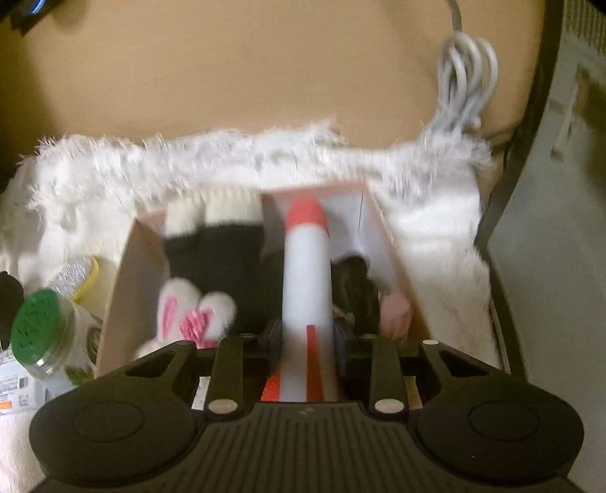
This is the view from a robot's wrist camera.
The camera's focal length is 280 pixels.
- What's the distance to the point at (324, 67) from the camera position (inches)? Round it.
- ~8 inches
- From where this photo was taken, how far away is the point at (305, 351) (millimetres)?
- ~109 millimetres
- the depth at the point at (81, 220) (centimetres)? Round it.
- ~23 centimetres
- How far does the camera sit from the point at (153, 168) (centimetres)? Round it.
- ~22 centimetres
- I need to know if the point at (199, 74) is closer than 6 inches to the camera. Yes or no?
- no
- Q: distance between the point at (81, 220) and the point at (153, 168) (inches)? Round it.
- ~4 inches
